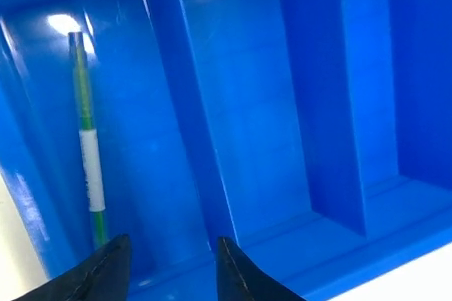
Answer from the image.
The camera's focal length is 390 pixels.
* **L/R of the green pen w.r.t. gripper:** left
* **the bright blue plastic tray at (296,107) distance (gripper tips):** 16.0 cm
* **fingertips to the green pen along approach axis:** 11.5 cm
